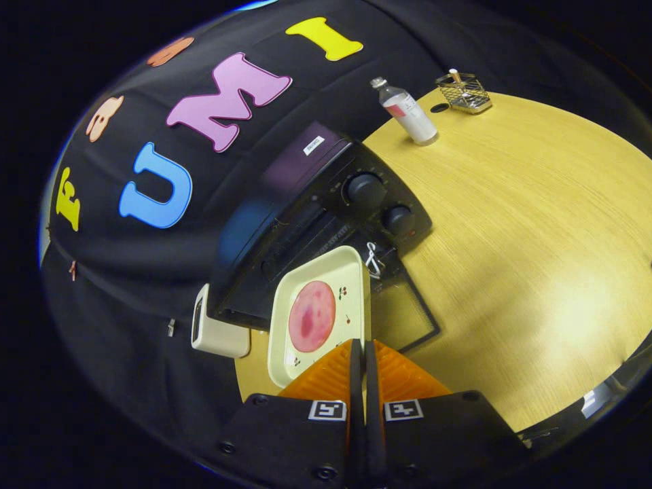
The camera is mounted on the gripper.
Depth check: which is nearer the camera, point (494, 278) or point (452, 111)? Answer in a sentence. Between point (494, 278) and point (452, 111), the lens is nearest to point (494, 278).
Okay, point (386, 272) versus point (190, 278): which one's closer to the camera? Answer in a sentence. Looking at point (386, 272) and point (190, 278), what sits nearer the lens is point (386, 272).
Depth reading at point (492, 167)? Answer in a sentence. Along the camera's viewing axis, point (492, 167) is 10.0 inches out.
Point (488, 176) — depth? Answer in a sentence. The camera depth at point (488, 176) is 10.1 inches.
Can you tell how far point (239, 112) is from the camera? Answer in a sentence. Point (239, 112) lies at roughly 22.2 inches from the camera.
